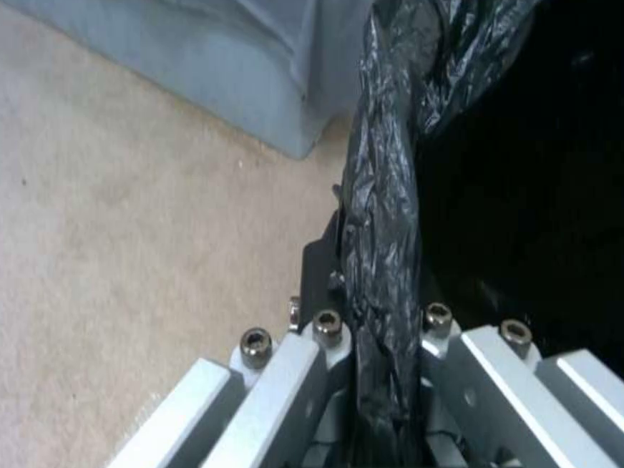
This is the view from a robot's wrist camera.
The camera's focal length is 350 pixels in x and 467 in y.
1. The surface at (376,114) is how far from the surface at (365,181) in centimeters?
1.8cm
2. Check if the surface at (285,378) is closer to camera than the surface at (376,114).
yes
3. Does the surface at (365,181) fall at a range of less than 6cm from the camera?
no
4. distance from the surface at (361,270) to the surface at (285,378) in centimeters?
4.2cm
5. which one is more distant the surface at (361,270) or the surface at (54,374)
the surface at (54,374)
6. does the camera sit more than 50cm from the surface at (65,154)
yes
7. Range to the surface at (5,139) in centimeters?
66.6cm
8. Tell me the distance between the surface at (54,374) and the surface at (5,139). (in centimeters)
42.4cm
